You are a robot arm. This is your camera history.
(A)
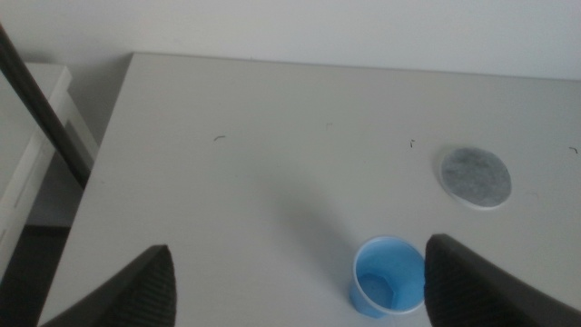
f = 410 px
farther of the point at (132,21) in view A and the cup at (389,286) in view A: the point at (132,21) in view A
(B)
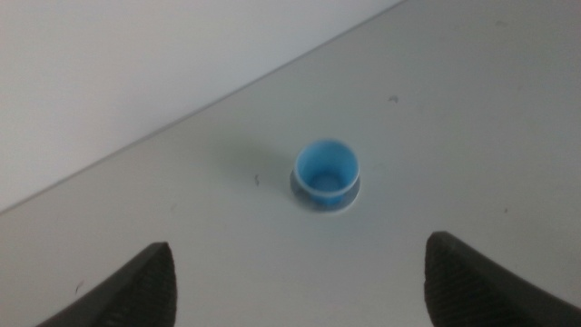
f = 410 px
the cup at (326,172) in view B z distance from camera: 53 centimetres
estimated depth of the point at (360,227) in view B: 52 centimetres
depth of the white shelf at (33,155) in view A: 52 centimetres
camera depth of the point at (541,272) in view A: 47 centimetres
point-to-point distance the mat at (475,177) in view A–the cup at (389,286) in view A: 19 centimetres
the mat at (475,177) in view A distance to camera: 52 centimetres
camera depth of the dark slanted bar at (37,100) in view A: 40 centimetres
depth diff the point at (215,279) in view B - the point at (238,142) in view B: -8 centimetres
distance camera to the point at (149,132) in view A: 54 centimetres
